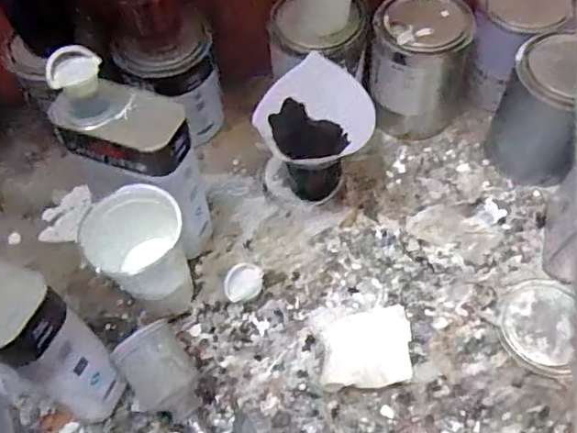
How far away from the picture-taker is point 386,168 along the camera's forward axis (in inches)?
25.81

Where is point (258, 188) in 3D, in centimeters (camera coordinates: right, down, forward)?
(-3.5, -3.2, 64.3)

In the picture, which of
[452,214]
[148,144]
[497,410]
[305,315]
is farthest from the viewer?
[452,214]

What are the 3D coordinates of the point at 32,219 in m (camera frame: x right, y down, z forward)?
(-0.291, 0.004, 0.637)

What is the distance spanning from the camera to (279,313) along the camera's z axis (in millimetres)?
565

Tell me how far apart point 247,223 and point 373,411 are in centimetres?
23.7

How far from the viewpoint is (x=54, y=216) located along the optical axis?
636 millimetres

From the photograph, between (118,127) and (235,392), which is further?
(235,392)

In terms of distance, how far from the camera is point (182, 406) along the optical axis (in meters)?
0.48

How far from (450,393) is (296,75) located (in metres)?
0.34

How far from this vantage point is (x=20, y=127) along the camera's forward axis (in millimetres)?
653

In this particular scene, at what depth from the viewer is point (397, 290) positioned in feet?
1.87

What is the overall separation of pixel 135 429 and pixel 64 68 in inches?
12.72

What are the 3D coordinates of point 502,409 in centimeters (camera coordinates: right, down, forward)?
(19.2, 17.3, 50.3)

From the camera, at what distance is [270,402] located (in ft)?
1.70

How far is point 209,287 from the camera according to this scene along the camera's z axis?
58.1cm

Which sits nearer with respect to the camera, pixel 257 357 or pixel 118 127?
pixel 118 127

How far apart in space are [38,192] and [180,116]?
27.0 cm

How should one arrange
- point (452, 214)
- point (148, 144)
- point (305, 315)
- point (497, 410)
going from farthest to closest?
point (452, 214) > point (305, 315) > point (497, 410) > point (148, 144)

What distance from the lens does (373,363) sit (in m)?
0.50

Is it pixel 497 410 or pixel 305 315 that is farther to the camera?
pixel 305 315

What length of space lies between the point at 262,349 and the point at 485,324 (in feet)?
0.72

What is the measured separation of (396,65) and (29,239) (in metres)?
0.45
